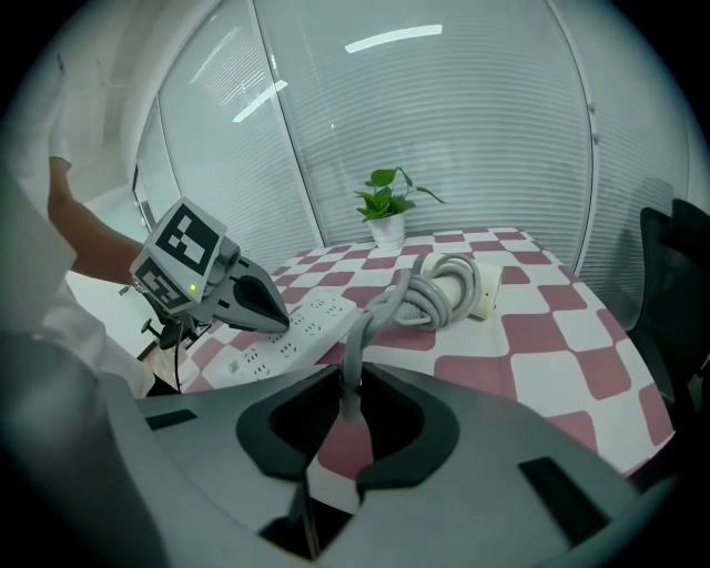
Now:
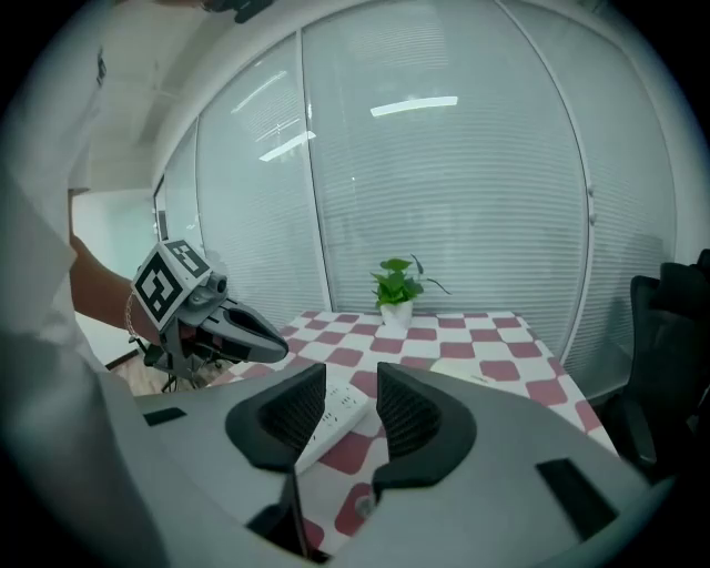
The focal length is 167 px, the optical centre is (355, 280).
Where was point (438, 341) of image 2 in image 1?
[435, 253]
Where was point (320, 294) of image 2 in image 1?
[310, 233]
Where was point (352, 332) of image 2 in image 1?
[343, 258]
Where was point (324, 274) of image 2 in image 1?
[310, 210]
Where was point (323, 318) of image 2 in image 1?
[315, 254]
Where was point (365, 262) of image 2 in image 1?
[351, 188]
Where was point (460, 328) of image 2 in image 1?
[459, 242]
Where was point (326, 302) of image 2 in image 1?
[318, 239]
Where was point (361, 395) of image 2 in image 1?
[349, 304]
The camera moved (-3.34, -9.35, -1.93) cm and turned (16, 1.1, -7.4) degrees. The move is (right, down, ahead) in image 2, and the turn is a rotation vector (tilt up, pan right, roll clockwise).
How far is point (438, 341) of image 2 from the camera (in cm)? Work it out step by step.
Same point in image 1: (435, 253)
Lens distortion: too large to triangulate
Depth ≈ 40.8 cm
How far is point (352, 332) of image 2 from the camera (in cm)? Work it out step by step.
Same point in image 1: (343, 258)
Lens distortion: small
With the camera's turn undone = (343, 258) rotated by (-16, -1.1, 7.4) degrees = (340, 303)
Disparity in y = 303 − 332 = -29 px
Pixels from centre = 303 − 280 = 23 px
Depth = (focal length × move down − pixels from centre × move ahead) / disparity = (167 × (-9.35) − 23 × (-1.93)) / (-29) = (-1561.45 − (-44.39)) / (-29) = -1517.06 / (-29) = 52.3 cm
